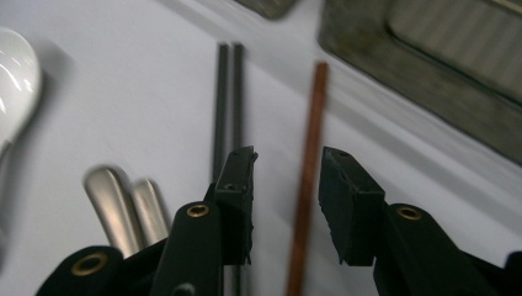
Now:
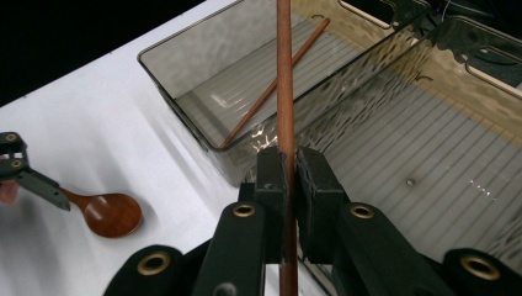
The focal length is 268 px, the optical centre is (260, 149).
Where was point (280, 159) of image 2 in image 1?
on the gripper
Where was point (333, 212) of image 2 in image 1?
on the gripper
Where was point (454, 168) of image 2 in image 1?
out of view
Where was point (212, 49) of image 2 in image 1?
out of view
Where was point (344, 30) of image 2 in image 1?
out of view
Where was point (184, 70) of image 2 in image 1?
out of view
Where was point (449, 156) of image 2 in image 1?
out of view
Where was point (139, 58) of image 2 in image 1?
out of view
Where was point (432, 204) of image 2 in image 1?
out of view
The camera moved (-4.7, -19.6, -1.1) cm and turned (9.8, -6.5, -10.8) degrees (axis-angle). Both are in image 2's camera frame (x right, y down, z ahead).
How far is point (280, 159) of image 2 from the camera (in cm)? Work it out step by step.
In image 1: it moves with the camera, so can't triangulate
Depth by eye ≈ 9.4 cm
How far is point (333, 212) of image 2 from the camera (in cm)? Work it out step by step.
In image 1: it moves with the camera, so can't triangulate
Depth by eye ≈ 7.4 cm
